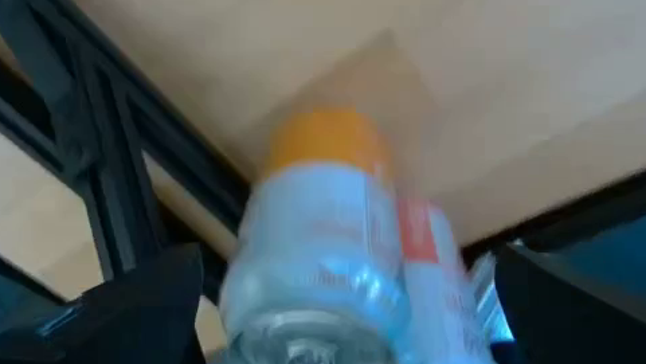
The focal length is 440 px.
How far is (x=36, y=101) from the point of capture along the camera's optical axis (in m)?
0.212

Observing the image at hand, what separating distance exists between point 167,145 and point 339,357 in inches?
5.06

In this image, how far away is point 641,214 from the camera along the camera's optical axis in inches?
10.12

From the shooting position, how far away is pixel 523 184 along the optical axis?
253 millimetres

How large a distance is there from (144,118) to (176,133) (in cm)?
1.8

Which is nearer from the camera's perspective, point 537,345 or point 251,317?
point 537,345

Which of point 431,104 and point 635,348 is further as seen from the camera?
point 431,104

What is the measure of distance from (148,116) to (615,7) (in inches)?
8.36

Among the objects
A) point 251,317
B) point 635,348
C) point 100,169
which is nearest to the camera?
point 635,348

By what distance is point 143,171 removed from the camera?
0.173 meters

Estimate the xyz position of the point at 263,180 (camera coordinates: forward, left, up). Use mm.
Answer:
(184, 25, 1)

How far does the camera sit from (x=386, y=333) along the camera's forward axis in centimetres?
14.2

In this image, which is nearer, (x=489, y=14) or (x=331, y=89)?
(x=489, y=14)

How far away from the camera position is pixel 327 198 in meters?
0.159

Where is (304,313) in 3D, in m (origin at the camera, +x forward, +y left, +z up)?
(0.134, 0.006, -0.041)

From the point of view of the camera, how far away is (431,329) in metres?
0.181

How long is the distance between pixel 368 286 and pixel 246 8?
0.134m

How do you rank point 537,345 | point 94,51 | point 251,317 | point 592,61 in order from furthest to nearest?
1. point 592,61
2. point 94,51
3. point 251,317
4. point 537,345

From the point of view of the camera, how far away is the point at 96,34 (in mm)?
195

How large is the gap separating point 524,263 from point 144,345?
0.253ft

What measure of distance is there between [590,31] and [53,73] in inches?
9.17

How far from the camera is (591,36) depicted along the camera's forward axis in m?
0.202

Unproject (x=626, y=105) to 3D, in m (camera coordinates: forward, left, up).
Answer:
(0.222, -0.148, 0.038)
